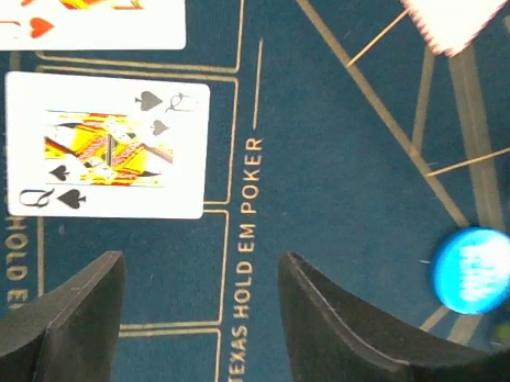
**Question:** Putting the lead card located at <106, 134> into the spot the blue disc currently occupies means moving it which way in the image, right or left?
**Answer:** Right.

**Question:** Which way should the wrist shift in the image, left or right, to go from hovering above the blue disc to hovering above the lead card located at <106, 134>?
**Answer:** Left.

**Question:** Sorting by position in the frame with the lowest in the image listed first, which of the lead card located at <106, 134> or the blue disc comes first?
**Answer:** The blue disc.

